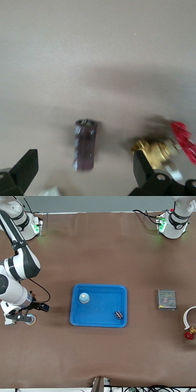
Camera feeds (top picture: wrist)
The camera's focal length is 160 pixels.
> Do you know how wide the dark capacitor at (85, 145) is? (Unit: inches) Number only.
1.0
> The dark capacitor at (85, 145): how long? (Unit: inches) Number only.
2.6
> Estimate the camera's range to the dark capacitor at (85, 145). (Unit: inches) Number only.
8.0
